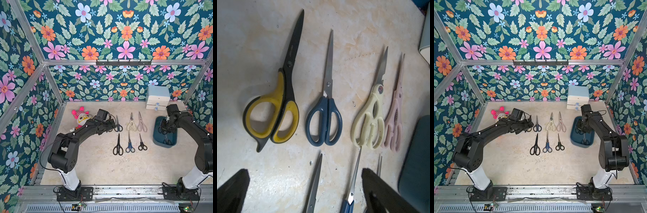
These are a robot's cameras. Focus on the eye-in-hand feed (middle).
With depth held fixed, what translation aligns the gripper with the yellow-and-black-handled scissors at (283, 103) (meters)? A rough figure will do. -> 0.03 m to the left, 0.02 m up
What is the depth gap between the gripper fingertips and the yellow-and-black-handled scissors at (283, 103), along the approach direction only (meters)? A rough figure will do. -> 0.07 m
